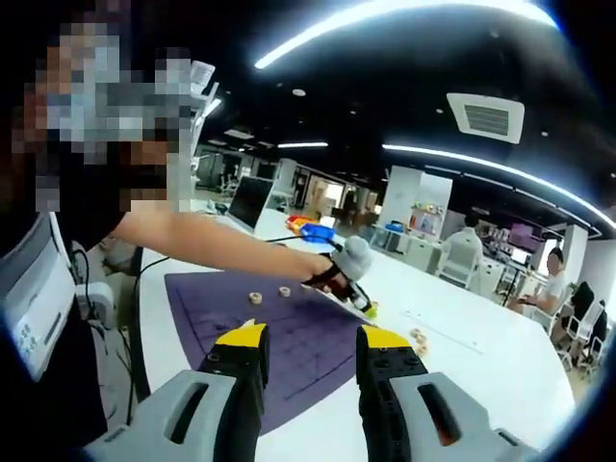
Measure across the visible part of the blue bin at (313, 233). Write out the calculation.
Physical size ≈ 18.2 cm
Opposite edges: (300, 231), (333, 236)
Size in pixels = √((333 - 300)² + (236 - 231)²) = 33 px
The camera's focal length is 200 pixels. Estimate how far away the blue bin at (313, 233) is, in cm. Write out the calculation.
Distance = focal length · physical size / size in pixels = 200 · 18.2 / 33 = 110.3 cm
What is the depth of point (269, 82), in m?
2.543
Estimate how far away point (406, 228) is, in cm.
363.1
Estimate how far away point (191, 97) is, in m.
1.400
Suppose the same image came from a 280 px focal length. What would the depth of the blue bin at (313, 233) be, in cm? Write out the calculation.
Distance = focal length · physical size / size in pixels = 280 · 18.2 / 33 = 154.4 cm
